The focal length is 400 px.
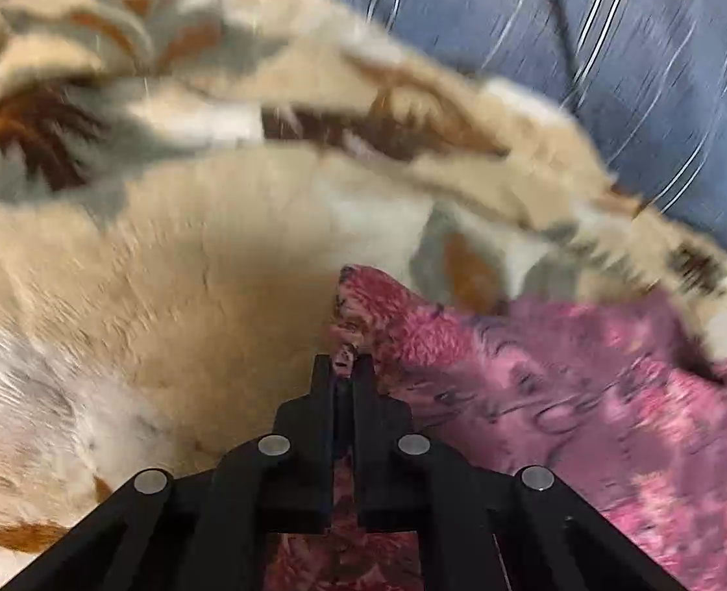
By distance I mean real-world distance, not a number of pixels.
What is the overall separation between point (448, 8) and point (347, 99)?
3.41 inches

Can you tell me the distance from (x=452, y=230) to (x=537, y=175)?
87mm

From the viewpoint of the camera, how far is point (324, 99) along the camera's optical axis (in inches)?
6.50

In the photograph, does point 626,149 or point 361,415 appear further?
point 626,149

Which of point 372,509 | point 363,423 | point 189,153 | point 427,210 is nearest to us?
point 372,509

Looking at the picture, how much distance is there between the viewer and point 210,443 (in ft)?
0.347

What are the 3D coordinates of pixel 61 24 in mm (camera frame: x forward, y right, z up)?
(101, -126, 111)

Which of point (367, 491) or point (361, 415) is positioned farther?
point (361, 415)

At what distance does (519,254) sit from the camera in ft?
0.622

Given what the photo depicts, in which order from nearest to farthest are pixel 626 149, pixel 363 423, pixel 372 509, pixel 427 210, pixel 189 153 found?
pixel 372 509 < pixel 363 423 < pixel 189 153 < pixel 427 210 < pixel 626 149

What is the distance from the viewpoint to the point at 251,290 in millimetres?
124

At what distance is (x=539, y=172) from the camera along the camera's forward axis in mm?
218

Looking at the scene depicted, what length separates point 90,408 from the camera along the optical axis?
86 millimetres

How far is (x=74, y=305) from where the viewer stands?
0.085 metres

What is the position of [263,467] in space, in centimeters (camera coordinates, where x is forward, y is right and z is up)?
(7.1, -1.9, -3.4)

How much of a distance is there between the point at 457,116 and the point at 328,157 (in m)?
0.092

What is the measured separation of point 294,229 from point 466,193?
0.092 metres

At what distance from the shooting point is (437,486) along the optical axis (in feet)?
0.221

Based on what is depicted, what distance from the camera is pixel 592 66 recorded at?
0.193 m

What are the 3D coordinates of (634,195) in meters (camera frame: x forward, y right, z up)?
(0.252, 0.213, 0.072)

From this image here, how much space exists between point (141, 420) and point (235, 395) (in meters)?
0.030

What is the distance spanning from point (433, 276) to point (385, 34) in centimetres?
13.8
